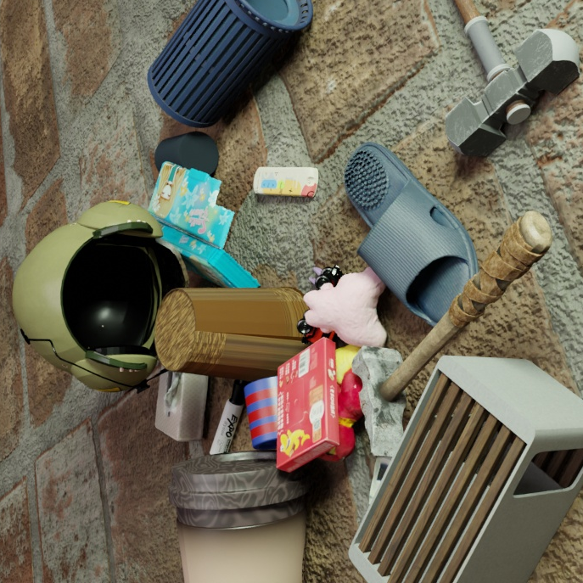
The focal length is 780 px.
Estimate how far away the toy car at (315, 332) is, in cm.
93.8
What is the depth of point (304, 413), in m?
0.876
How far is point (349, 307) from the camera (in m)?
0.858
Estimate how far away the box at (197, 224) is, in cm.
112.7
